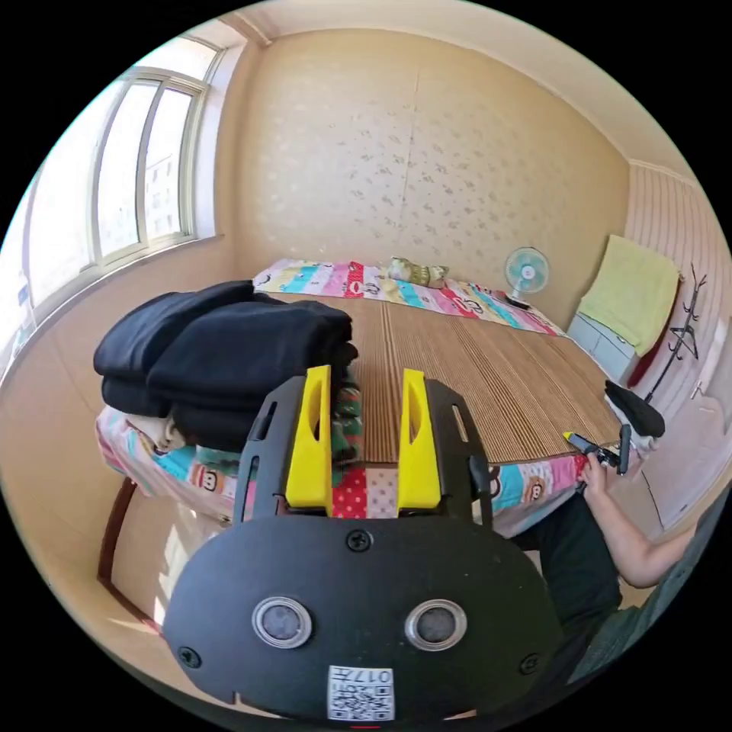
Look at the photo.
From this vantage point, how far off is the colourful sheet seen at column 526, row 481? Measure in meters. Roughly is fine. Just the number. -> 0.4
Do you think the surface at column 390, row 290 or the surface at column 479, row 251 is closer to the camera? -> surface at column 390, row 290
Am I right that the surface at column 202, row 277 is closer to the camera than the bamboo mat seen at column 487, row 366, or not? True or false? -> False.
